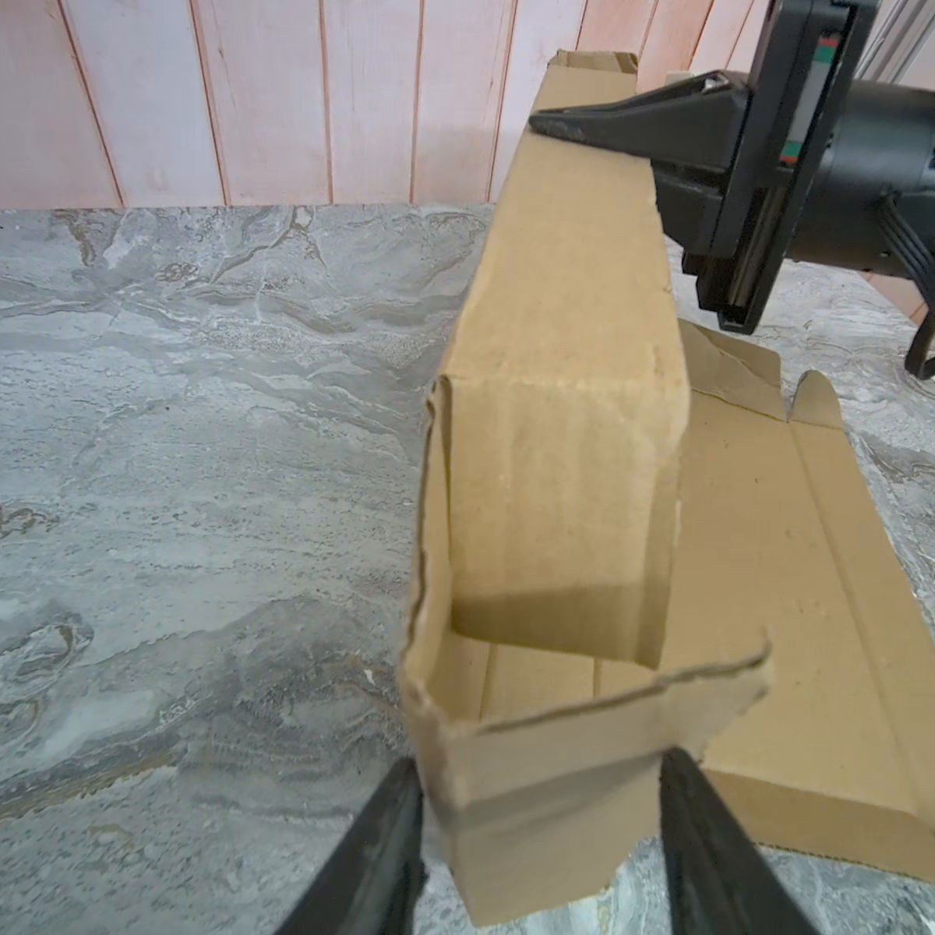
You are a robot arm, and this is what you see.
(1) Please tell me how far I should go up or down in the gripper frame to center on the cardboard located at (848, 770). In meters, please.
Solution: Down 0.128 meters
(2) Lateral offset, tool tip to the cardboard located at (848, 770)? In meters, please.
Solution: Right 0.142 meters
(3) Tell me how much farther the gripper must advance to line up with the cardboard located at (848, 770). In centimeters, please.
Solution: 9.5 centimeters
